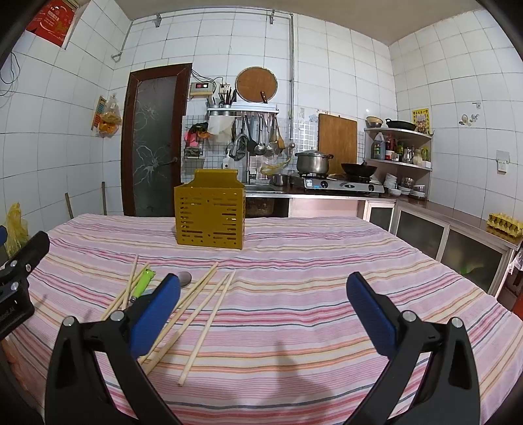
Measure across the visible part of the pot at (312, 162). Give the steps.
Physical size ≈ 24.1 cm
Edge pixels: (296, 162), (329, 164)
Size in the image = √((329 - 296)² + (164 - 162)²) = 33 px
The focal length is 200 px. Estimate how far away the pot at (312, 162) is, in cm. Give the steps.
Depth = focal length · physical size / size in the image = 200 · 24.1 / 33 = 146.1 cm
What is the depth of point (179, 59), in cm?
133.9
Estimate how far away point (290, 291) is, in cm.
27.8
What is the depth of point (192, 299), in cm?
24.8
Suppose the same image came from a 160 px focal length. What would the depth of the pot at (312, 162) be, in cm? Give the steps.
Depth = focal length · physical size / size in the image = 160 · 24.1 / 33 = 116.8 cm
